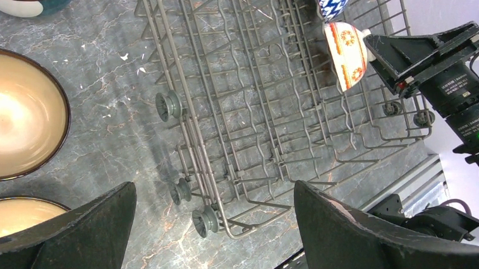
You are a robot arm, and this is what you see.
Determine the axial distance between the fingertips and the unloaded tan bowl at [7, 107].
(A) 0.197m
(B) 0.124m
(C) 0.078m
(B) 0.124m
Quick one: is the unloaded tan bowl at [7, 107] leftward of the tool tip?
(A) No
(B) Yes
(B) Yes
